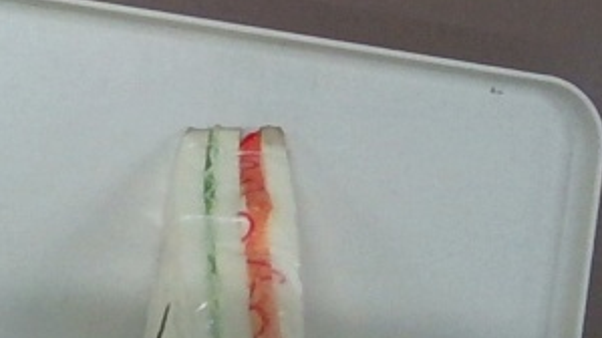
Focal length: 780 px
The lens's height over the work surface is three hundred sixty-five millimetres.
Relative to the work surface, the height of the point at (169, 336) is thirty-six millimetres.
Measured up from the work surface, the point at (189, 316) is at forty-six millimetres.
